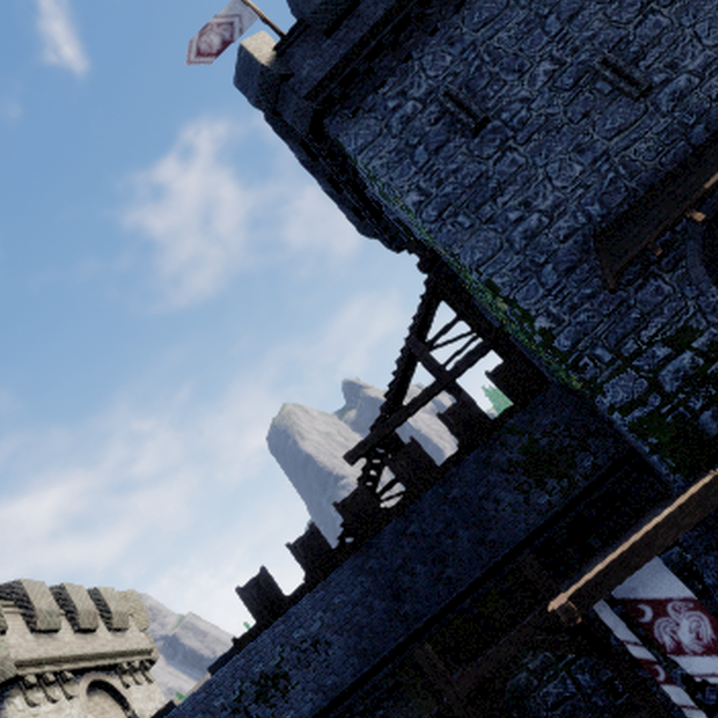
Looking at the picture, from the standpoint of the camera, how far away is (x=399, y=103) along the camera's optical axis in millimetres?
18710

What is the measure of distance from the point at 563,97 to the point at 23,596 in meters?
21.8

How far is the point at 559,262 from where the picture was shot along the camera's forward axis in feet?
53.5

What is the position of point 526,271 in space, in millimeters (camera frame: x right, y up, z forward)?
(4195, 2149, 16525)

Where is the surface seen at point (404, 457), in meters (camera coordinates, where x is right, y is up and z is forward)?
(1.34, -2.96, 19.28)

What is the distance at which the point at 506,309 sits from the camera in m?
16.8

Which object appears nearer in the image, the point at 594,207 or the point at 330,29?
the point at 594,207

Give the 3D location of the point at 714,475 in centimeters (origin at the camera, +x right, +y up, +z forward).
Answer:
(631, -209, 1154)

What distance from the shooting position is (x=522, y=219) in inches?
663

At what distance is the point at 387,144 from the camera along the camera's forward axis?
60.9ft

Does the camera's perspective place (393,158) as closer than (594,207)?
No

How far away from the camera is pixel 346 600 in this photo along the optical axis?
57.9 feet

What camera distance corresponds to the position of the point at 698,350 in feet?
48.7

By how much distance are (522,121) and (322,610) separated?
46.3 ft

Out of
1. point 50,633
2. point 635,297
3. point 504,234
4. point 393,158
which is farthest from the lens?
point 50,633

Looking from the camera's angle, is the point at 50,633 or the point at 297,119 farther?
the point at 50,633

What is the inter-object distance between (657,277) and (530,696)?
10.9 meters

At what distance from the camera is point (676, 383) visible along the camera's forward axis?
14856 millimetres

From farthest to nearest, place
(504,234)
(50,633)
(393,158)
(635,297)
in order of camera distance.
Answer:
(50,633) → (393,158) → (504,234) → (635,297)

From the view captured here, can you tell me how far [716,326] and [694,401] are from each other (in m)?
1.79

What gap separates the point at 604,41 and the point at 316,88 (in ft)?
25.3

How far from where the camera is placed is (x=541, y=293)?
641 inches

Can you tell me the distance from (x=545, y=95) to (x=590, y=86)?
1093 millimetres
